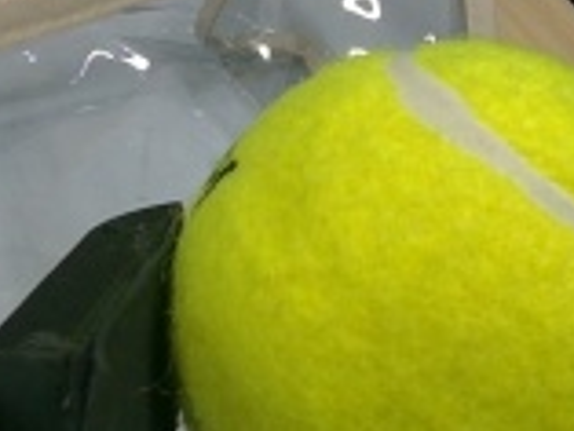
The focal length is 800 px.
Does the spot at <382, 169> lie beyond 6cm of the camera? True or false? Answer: true
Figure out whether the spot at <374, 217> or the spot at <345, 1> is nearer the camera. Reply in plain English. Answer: The nearer one is the spot at <374, 217>.
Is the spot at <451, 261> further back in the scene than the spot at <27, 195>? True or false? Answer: false
